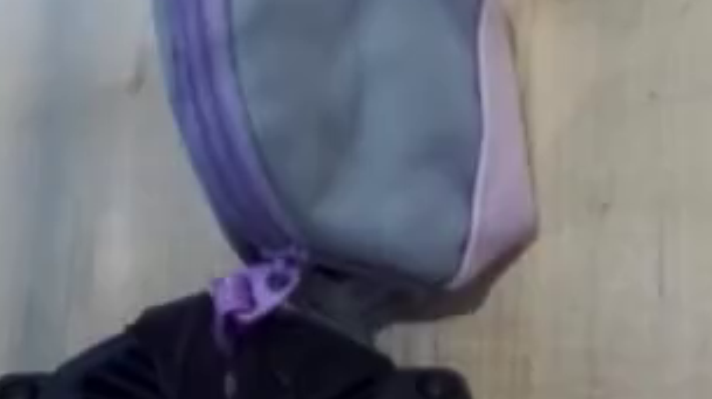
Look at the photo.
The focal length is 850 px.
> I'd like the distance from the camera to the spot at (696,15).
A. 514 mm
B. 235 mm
B
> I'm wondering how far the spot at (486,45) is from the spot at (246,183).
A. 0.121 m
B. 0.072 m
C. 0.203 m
B
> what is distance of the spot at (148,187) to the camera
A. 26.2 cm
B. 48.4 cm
A
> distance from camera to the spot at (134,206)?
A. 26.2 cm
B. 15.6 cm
A
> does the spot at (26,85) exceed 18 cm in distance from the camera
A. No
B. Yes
B
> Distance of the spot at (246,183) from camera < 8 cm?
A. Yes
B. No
B
